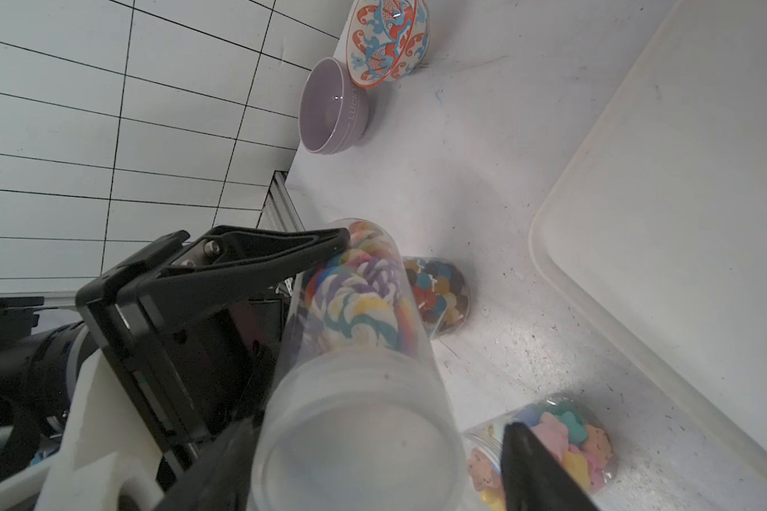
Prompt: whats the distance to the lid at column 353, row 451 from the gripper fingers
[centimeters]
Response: about 0.7 centimeters

